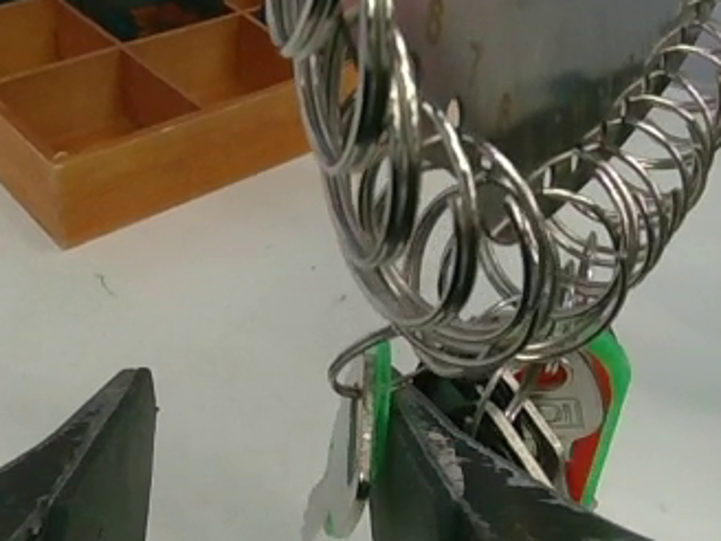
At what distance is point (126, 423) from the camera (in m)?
0.12

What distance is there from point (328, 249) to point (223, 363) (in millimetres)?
95

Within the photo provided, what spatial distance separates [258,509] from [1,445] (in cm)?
10.2

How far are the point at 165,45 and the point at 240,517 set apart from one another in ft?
0.96

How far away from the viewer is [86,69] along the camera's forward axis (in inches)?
18.12

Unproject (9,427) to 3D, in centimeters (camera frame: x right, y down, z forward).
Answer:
(-13.7, 6.2, 32.3)

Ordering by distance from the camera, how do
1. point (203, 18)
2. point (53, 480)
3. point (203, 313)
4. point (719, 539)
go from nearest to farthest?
point (53, 480), point (719, 539), point (203, 313), point (203, 18)

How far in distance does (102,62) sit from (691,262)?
0.33 meters

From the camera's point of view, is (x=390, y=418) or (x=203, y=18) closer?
(x=390, y=418)

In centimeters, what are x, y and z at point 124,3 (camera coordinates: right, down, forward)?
(-13.5, -15.3, 47.9)

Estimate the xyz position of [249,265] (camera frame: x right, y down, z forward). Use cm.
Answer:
(-5.4, -0.3, 41.5)

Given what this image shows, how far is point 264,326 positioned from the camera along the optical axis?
15.11 inches

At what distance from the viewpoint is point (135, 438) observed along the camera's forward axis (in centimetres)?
11.9

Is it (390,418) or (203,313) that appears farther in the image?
(203,313)

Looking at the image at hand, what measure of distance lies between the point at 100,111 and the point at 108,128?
0.01 meters

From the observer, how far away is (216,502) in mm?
310

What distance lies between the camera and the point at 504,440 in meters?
0.14

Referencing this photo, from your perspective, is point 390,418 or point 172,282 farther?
point 172,282

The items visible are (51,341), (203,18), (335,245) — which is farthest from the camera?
(203,18)

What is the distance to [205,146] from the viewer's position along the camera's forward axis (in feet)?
1.42

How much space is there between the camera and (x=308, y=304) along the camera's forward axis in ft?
1.31

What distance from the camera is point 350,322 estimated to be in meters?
0.39

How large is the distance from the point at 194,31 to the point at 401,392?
415 mm
